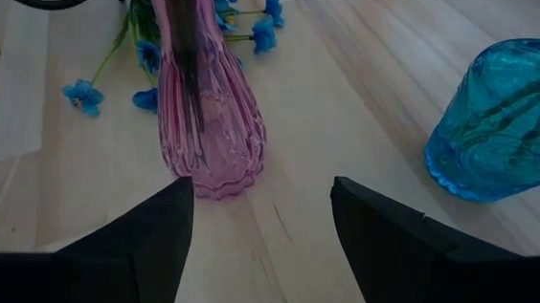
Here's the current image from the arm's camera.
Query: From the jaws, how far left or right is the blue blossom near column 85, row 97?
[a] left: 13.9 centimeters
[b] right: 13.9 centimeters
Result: a
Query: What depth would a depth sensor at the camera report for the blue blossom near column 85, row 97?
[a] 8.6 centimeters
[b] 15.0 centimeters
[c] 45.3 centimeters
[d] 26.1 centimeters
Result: d
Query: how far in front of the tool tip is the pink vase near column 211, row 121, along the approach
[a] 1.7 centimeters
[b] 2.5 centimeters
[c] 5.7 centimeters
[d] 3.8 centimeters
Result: c
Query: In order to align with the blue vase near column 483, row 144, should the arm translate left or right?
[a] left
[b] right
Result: b
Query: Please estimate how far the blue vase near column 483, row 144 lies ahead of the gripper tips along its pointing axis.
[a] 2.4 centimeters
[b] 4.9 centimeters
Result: b
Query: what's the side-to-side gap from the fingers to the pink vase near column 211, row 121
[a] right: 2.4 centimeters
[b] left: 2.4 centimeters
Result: b
